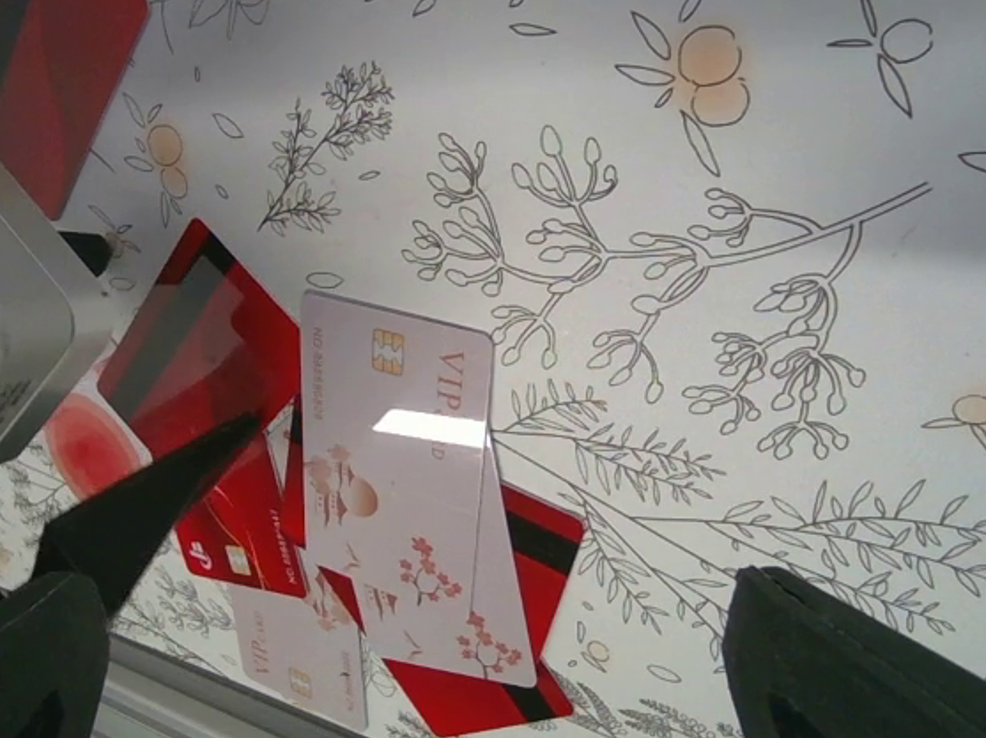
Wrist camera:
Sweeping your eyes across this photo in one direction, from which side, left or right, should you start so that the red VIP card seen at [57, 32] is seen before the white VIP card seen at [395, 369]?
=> left
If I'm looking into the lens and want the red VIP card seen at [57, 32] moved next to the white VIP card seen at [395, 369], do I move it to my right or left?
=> left
